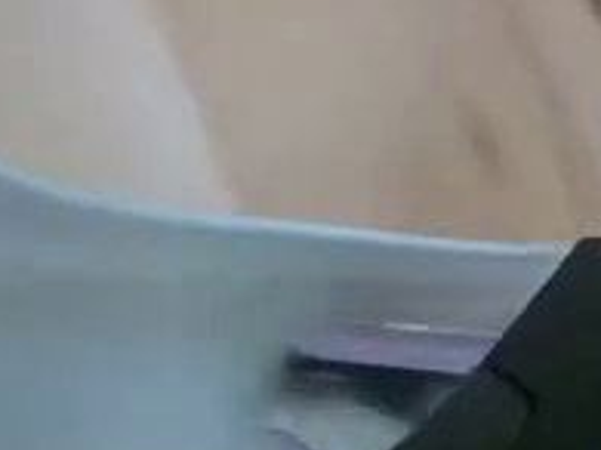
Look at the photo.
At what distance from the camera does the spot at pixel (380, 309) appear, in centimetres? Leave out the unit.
16.6

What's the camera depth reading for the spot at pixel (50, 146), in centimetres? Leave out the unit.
16.5

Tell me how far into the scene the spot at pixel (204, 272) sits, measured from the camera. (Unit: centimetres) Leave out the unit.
16.6

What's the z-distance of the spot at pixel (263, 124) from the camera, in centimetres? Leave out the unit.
17.3

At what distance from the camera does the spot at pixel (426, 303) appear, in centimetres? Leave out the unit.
16.5

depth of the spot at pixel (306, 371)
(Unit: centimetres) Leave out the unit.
16.7

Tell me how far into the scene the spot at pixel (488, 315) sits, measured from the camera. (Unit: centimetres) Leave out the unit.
16.3

